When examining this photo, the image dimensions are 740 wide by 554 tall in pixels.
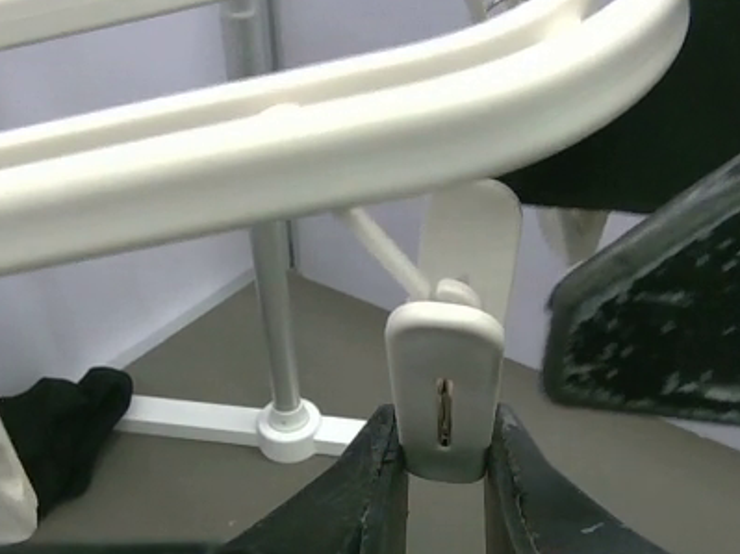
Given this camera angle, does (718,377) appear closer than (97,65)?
Yes

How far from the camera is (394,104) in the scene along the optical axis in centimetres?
8.3

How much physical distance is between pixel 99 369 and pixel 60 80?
254mm

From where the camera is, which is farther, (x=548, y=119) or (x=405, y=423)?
(x=405, y=423)

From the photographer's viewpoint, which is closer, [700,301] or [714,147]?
[700,301]

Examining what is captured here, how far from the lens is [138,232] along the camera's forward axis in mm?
92

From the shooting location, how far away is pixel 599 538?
77 millimetres

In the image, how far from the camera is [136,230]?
9.2 cm

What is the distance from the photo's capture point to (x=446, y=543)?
0.565 metres

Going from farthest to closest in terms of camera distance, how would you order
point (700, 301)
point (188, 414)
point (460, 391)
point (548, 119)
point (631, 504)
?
point (188, 414) > point (631, 504) > point (460, 391) > point (548, 119) > point (700, 301)

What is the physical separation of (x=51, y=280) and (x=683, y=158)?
0.674m

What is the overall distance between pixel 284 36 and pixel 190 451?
44.0 centimetres

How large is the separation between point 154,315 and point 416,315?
757 mm

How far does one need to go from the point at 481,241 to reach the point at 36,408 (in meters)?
0.621

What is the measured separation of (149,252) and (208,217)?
72.7cm

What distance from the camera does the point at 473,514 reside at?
588 mm

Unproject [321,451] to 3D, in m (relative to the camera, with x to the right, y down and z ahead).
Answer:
(-0.043, 0.156, 0.647)

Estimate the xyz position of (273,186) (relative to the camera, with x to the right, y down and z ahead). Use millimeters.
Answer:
(-11, -10, 87)

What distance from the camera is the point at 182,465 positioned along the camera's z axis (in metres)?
0.641

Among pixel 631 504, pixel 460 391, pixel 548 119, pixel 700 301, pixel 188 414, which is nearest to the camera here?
pixel 700 301

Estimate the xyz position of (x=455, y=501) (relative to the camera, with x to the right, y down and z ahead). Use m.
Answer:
(0.072, 0.190, 0.600)

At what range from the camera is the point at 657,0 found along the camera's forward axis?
0.087m

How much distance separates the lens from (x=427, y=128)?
8.2cm
